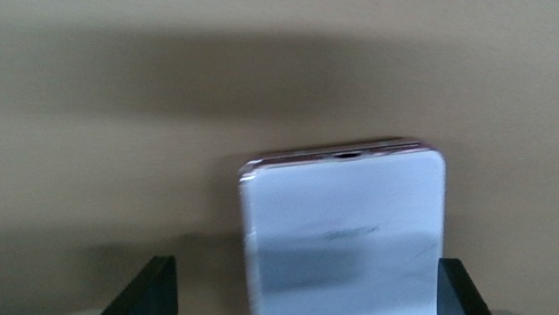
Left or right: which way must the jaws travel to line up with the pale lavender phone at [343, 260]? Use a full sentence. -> Measured against the claw, the pale lavender phone at [343, 260] lies right.
